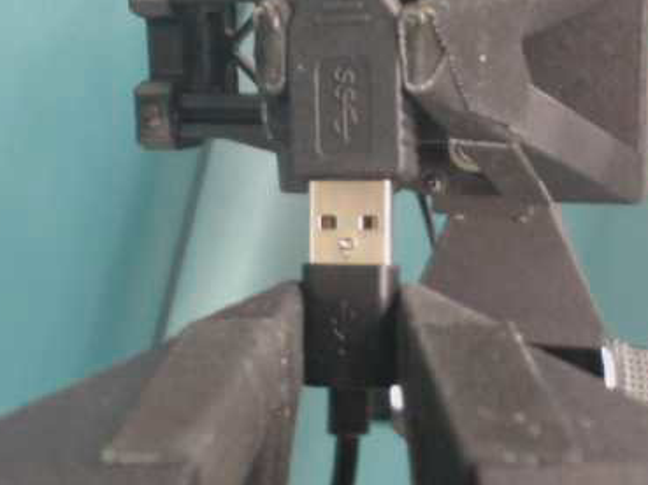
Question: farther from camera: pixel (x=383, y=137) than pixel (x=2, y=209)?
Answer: no

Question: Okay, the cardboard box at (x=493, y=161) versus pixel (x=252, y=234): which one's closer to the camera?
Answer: I don't see the cardboard box anywhere in the frame.

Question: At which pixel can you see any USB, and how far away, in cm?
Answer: (x=353, y=232), 15 centimeters

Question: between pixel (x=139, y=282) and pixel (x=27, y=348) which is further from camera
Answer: pixel (x=139, y=282)

